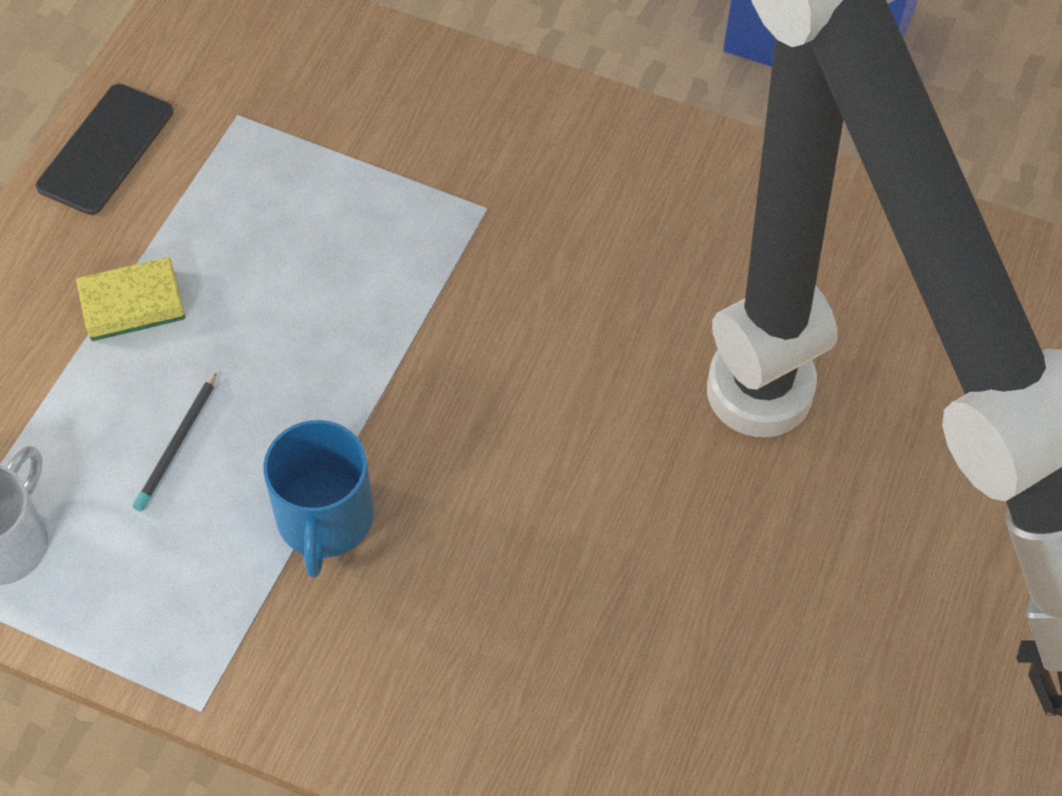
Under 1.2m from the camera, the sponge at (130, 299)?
No.

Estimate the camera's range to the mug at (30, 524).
1.47m, roughly.

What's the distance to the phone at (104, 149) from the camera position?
Somewhere near 1.72m.

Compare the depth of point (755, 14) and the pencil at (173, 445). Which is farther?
The more distant is point (755, 14).

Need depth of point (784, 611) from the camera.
Maybe 1.50m.

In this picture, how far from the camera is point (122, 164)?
1.71m, roughly.

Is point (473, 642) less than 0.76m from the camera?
No.

